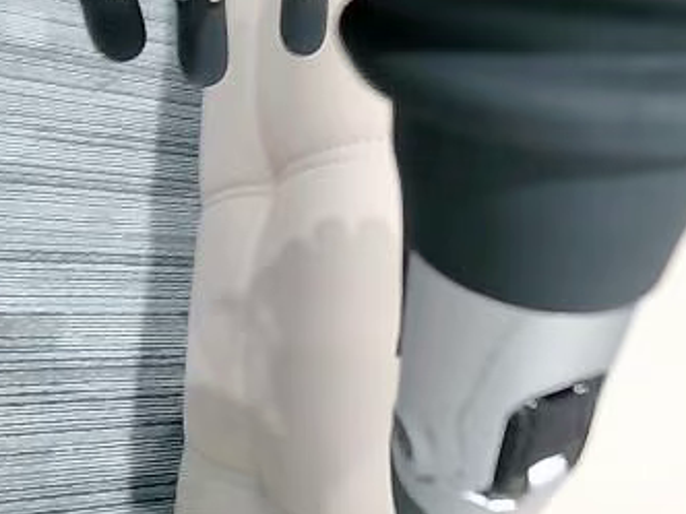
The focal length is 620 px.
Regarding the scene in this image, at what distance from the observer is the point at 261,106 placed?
439 mm

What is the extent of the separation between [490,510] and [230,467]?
386 millimetres

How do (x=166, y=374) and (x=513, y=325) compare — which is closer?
(x=513, y=325)

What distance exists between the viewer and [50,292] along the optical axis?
58.9cm

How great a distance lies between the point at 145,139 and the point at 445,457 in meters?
0.623

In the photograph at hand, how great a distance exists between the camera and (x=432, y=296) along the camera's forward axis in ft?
0.223

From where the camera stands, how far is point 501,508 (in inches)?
3.40

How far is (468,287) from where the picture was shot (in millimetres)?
63

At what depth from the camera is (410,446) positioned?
0.281ft

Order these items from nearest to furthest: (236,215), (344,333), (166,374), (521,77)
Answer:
(521,77)
(344,333)
(236,215)
(166,374)

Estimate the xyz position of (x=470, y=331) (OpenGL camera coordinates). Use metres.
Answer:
(0.013, -0.007, -0.067)

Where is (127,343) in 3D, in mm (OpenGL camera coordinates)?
(-218, -85, -629)

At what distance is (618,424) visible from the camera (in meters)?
0.297

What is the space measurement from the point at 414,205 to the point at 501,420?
2.7 cm

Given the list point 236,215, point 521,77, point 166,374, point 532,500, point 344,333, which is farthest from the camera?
point 166,374

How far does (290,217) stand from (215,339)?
0.169 metres

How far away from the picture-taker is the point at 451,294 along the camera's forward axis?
6.6cm

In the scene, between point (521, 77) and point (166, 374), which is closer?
point (521, 77)

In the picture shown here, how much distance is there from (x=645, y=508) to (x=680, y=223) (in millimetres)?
278

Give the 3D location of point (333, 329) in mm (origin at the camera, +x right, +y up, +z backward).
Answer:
(-6, -36, -334)

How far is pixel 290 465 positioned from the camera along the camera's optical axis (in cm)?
36.0

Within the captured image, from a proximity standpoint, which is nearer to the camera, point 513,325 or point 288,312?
point 513,325

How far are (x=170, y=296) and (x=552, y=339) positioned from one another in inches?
24.26
